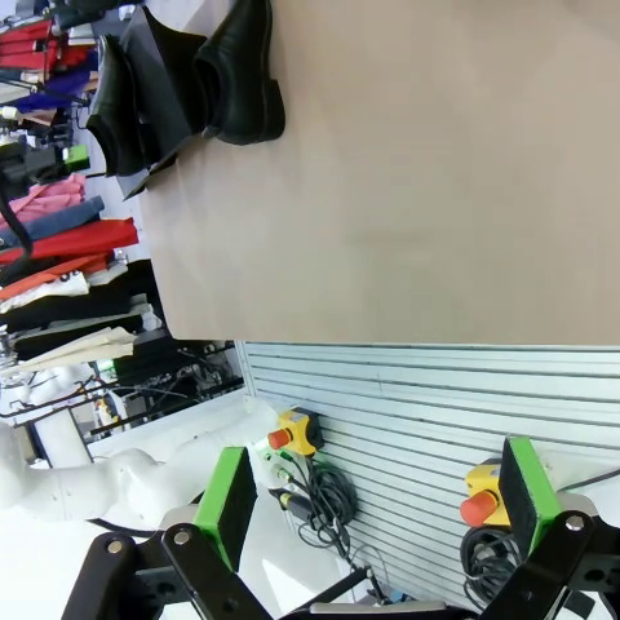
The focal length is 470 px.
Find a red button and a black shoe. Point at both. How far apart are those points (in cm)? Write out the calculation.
Red button: pixel (482, 504), depth ≈ 54.9 cm
Black shoe: pixel (247, 115), depth ≈ 51.6 cm
Offset across the image ≈ 56.0 cm
Depth offset = 54.9 - 51.6 = 3.3 cm
Straight-line distance = √(offset across the image² + depth offset²) = √(56.0² + 3.3²) = 56.1 cm
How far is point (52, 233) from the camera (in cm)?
164.4
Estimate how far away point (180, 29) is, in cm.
69.8
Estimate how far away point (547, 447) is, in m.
0.56
